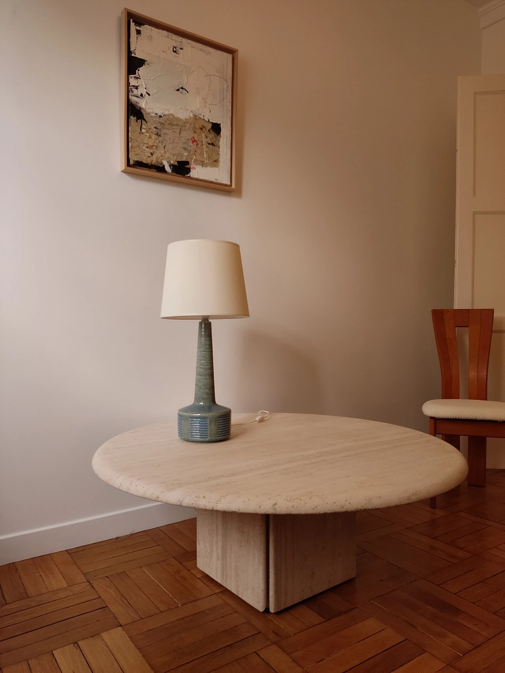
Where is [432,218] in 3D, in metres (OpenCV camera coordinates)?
(1.04, -0.68, 2.89)

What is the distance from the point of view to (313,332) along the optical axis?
2.39 m

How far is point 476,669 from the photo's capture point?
112cm

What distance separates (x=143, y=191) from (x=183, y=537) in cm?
128

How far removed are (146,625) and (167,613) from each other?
69 mm

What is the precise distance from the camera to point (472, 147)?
2.69 meters

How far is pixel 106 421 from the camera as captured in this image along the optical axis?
181cm

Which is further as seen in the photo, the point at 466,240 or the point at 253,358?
the point at 466,240

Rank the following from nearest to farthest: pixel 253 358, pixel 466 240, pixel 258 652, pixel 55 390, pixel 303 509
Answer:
pixel 303 509, pixel 258 652, pixel 55 390, pixel 253 358, pixel 466 240

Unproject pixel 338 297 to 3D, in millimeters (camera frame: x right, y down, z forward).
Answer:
(427, -194, 2484)

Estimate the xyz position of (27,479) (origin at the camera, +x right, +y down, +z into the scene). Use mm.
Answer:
(-745, 472, 1655)

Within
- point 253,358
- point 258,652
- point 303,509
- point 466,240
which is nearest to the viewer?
point 303,509

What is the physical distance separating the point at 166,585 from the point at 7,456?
658 mm

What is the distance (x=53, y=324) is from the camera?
169 cm

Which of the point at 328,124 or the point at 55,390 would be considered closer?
the point at 55,390

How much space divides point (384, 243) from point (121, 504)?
1.83 meters

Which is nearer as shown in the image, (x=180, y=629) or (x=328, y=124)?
(x=180, y=629)

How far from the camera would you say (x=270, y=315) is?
223cm

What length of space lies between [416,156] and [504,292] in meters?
0.89

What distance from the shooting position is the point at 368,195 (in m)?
2.60

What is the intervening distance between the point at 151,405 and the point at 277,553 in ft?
2.65

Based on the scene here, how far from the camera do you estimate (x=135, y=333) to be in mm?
1863

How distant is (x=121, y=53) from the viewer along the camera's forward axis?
1.78m
